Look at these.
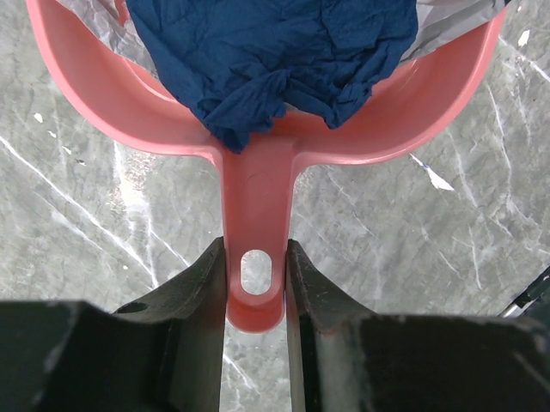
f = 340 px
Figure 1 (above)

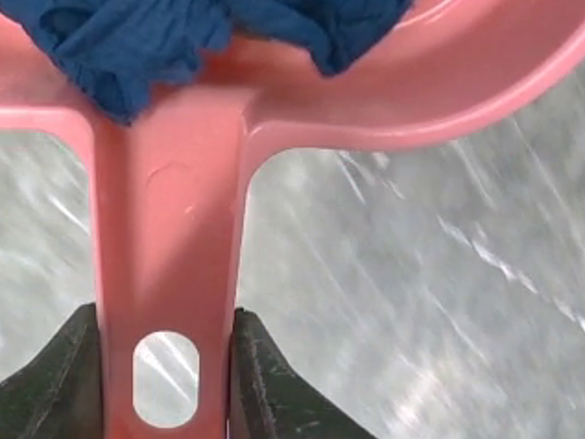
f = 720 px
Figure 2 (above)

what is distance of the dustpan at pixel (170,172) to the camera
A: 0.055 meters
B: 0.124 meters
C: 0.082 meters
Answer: B
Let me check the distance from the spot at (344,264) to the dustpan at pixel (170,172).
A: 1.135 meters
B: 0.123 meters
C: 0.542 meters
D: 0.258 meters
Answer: D
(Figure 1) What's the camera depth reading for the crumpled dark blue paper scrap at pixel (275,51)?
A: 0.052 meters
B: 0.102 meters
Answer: B
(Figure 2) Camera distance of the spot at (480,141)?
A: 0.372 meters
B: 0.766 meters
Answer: A
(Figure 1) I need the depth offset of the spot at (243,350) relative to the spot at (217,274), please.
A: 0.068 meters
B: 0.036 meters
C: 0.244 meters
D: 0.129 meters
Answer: D
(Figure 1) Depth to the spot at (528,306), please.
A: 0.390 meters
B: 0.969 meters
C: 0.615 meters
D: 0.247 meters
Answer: D
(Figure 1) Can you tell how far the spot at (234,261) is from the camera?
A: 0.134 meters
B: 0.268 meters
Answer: A
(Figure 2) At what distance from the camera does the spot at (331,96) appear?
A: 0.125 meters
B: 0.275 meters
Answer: A
